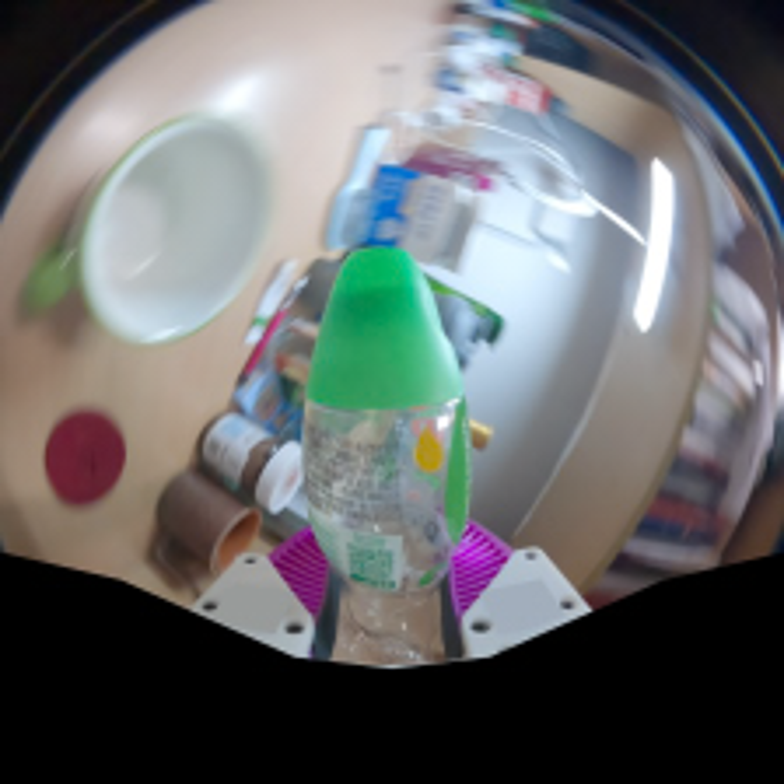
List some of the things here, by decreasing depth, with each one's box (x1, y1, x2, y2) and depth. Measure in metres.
- brown bottle with white cap: [200, 413, 301, 514], 0.272 m
- brown cup: [158, 469, 262, 574], 0.233 m

